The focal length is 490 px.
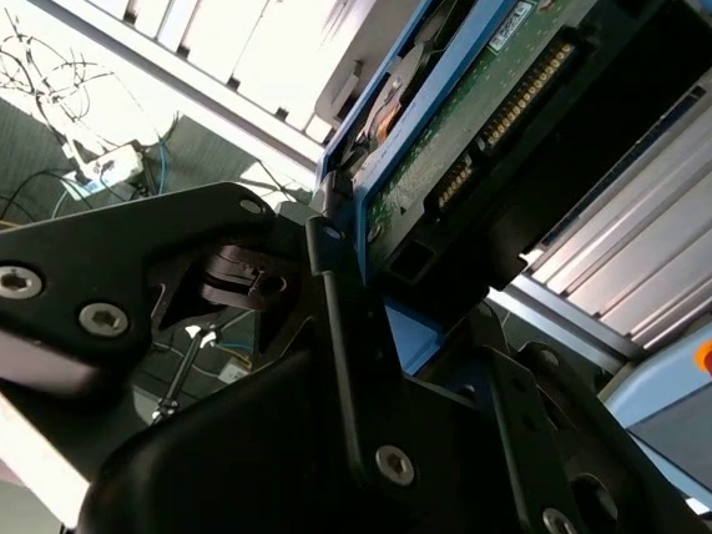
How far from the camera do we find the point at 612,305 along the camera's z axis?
0.436 metres

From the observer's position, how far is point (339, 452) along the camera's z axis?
0.068m

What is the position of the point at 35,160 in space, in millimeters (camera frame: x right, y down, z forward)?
(-866, -288, 1286)

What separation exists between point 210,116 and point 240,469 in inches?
13.30

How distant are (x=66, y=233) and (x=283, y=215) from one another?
0.177 feet

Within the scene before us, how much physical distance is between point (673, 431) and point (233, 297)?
0.508 meters

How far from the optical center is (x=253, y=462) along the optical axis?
65 millimetres

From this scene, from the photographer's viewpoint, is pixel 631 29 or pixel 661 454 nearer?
pixel 631 29

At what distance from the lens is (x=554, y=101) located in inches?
3.86

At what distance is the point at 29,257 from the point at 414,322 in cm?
8.3

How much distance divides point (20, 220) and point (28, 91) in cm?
38.9

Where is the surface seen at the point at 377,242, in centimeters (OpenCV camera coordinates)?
(0.5, -0.6, 13.1)

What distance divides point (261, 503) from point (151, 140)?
1.348 meters

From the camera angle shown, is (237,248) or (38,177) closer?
(237,248)

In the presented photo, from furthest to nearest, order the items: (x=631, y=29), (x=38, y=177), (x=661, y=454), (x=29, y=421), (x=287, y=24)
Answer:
(x=38, y=177)
(x=661, y=454)
(x=287, y=24)
(x=631, y=29)
(x=29, y=421)

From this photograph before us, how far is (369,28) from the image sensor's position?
0.318m

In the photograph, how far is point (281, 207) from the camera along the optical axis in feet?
0.409

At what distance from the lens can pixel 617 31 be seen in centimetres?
9.1

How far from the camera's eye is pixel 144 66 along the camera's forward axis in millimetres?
342

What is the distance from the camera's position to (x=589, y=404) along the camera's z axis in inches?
4.52

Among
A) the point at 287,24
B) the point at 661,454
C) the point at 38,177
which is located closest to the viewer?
the point at 287,24

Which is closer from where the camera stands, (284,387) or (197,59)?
(284,387)

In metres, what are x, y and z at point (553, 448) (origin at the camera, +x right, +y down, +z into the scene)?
(0.035, 0.032, 0.089)
